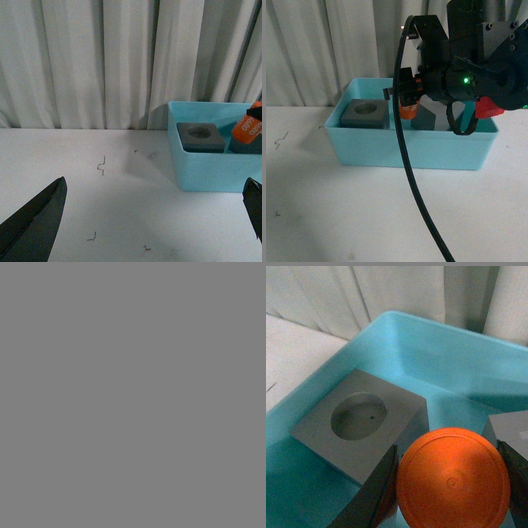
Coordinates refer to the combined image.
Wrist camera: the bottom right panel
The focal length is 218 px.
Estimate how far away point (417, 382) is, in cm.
31.2
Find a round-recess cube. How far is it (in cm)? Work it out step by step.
Location: (357, 421)
Endpoints: (327, 461), (402, 388)
Apparent span = sqrt((402 - 327)^2 + (461 - 388)^2) = 105 px
Actual span: about 8.7 cm
Distance = focal length * actual span / apparent span = 218 * 8.7 / 105 = 18.1 cm
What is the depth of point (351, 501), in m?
0.07
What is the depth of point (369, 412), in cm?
20.1
